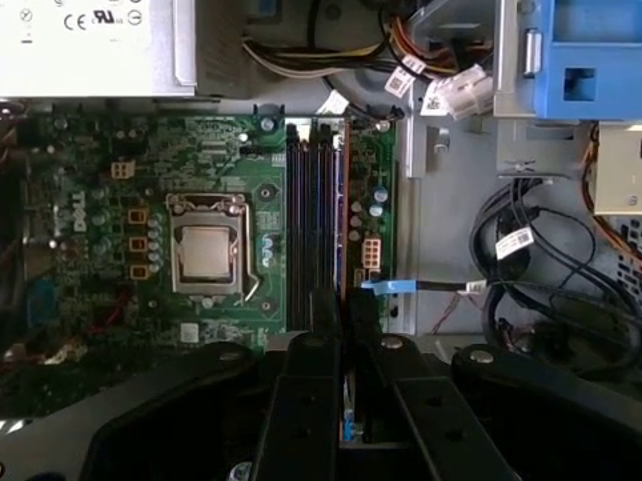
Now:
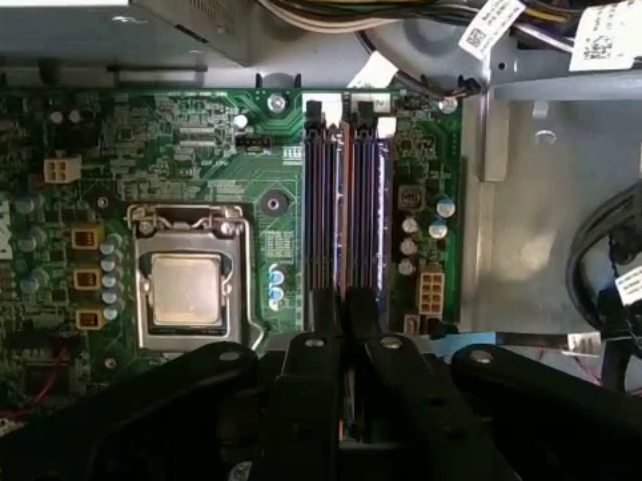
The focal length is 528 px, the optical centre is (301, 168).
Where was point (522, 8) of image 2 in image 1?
[424, 66]
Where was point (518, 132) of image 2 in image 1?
[433, 144]
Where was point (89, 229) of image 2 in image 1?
[140, 210]
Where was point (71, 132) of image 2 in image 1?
[128, 144]
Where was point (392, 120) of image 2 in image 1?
[343, 136]
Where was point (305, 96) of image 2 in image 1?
[287, 120]
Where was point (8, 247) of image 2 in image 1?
[83, 222]
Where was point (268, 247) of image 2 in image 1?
[262, 222]
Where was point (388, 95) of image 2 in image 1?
[343, 119]
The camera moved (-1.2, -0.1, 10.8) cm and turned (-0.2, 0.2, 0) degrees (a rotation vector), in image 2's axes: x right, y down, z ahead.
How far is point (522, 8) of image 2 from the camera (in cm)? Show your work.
In image 1: (424, 66)
Lens distortion: small
Without the rotation = (424, 66) rotated by (0.2, -0.2, 0) degrees = (422, 64)
Shift in x = 422 - 522 = -100 px
Pixels from centre = 422 - 301 = 121 px
Depth = (focal length * move right - pixels from centre * move ahead) / shift = (528 * (-1.2) - 121 * 10.8) / (-100) = (-633.6 - 1306.8) / (-100) = -1940.4 / (-100) = 19.4 cm
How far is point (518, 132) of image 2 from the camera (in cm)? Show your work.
In image 1: (433, 144)
Lens distortion: small
Without the rotation = (433, 144) rotated by (0.2, -0.2, 0) degrees = (431, 142)
Shift in x = 431 - 518 = -87 px
Pixels from centre = 431 - 301 = 130 px
Depth = (focal length * move right - pixels from centre * move ahead) / shift = (528 * (-1.2) - 130 * 10.8) / (-87) = (-633.6 - 1404) / (-87) = -2037.6 / (-87) = 23.4 cm
